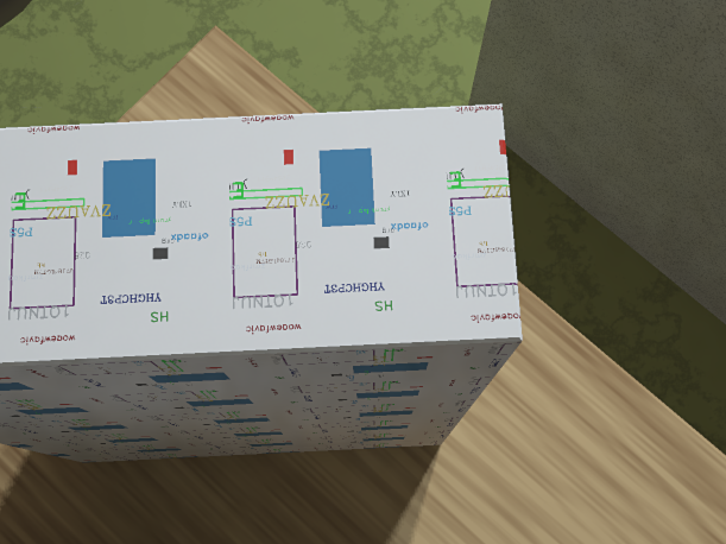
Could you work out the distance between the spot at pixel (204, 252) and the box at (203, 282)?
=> 0.7 cm.
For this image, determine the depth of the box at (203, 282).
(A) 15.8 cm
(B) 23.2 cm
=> (B)
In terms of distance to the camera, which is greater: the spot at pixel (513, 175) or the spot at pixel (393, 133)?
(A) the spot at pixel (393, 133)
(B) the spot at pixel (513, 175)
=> (B)
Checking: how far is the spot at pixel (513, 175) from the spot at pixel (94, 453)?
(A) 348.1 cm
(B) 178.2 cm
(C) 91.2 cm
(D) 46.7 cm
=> (C)
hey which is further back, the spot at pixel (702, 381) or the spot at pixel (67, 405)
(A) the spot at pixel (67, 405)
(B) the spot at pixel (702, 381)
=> (B)
